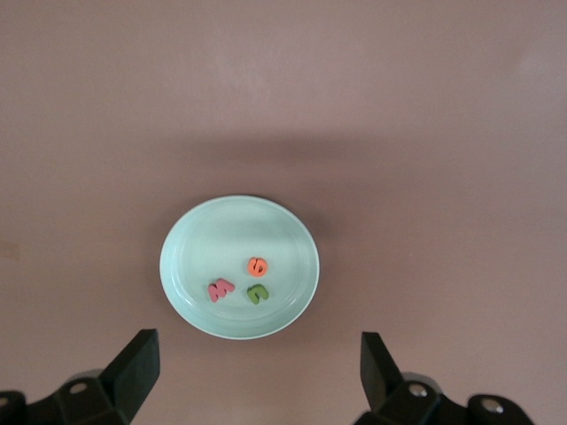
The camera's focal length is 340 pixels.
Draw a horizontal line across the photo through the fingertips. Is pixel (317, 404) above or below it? below
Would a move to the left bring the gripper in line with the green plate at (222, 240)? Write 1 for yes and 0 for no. 1
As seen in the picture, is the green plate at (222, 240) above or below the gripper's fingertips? above
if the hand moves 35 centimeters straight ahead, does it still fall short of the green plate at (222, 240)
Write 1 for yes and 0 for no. 0
